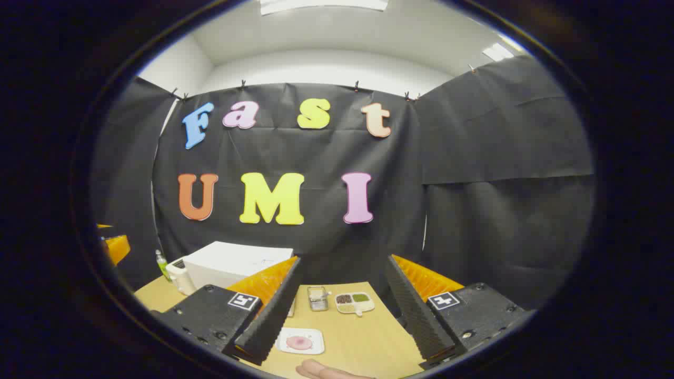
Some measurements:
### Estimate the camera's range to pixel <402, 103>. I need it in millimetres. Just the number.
993

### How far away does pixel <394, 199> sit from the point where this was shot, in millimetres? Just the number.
969

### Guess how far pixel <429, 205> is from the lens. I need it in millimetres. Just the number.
930

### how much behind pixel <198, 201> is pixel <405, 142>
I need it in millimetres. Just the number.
226

